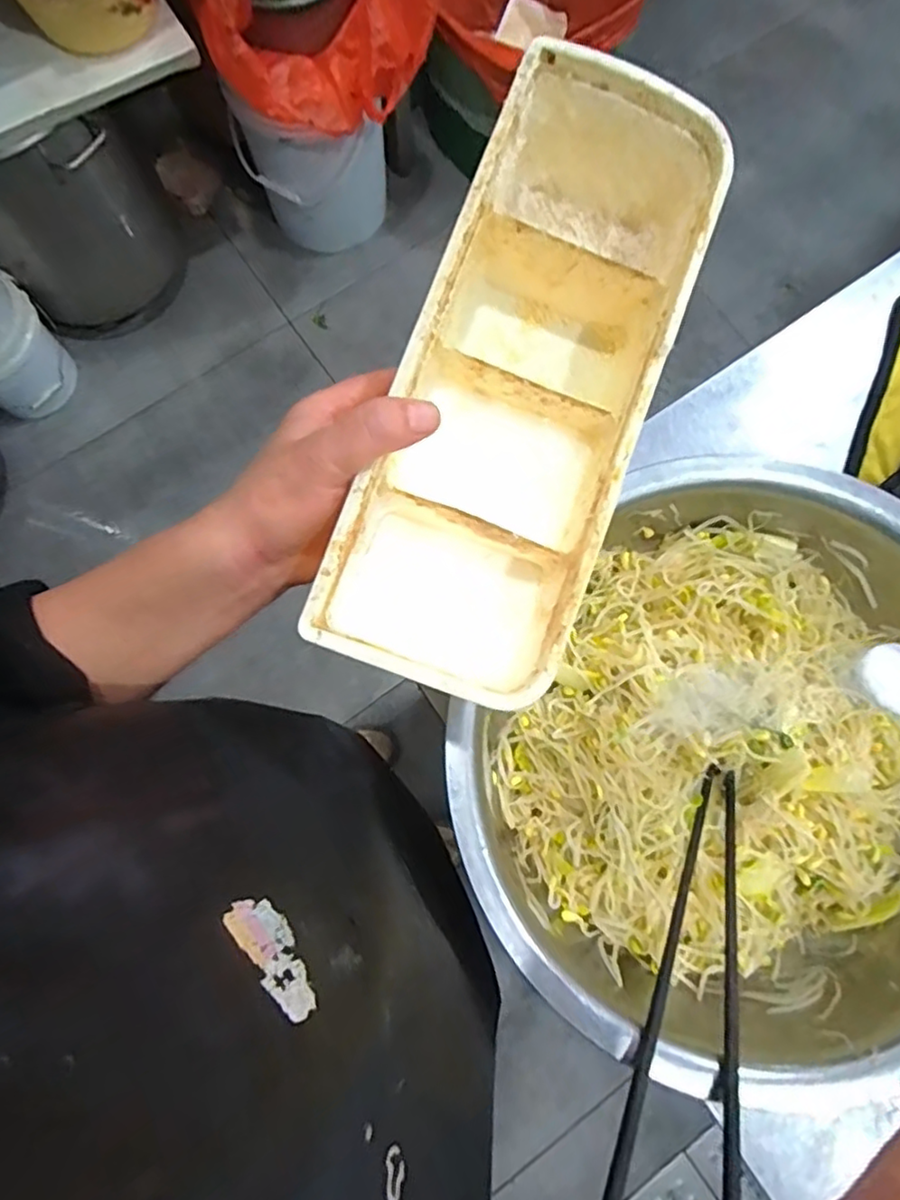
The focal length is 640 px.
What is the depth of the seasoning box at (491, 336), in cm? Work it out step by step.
Edge pixels: (642, 71), (415, 681)
Actual size ≈ 31.5 cm
Size in the image = √((642 - 415)² + (681 - 71)²) = 651 px
Distance from the camera = focal length · actual size / size in the image = 640 · 31.5 / 651 = 31.0 cm
